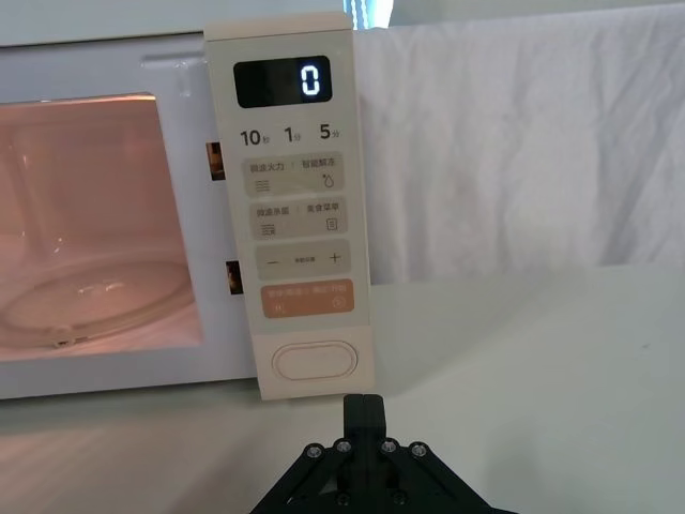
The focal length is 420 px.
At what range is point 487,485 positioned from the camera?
233 mm

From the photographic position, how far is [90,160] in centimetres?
51.0

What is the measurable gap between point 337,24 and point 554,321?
0.328 metres

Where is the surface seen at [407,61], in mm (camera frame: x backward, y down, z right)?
(-511, -241, 80)

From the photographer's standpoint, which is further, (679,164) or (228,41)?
(679,164)

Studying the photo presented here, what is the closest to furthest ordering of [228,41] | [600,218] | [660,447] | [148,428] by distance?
[228,41] → [660,447] → [148,428] → [600,218]

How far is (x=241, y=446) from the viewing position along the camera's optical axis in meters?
0.272

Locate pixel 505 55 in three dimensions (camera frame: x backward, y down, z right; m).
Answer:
(-0.511, -0.250, 0.200)

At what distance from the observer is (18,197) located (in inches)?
19.56

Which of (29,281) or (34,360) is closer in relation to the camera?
(34,360)

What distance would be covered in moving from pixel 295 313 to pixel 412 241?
0.348 metres

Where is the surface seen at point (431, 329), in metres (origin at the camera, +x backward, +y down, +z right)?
(-0.401, 0.066, 0.085)

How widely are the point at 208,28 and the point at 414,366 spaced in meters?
0.276

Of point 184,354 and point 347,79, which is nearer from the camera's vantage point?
point 347,79

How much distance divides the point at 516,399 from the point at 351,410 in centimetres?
19.2

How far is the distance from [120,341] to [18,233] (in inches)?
11.41

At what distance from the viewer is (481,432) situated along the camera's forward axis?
0.890 feet

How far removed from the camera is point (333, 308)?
10.71 inches

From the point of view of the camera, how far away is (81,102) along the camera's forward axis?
0.746ft

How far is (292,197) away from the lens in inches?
9.78

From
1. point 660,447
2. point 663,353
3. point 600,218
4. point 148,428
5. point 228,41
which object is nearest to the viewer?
point 228,41

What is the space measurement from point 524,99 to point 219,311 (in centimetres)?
46.5

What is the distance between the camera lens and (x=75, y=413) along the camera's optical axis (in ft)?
1.025
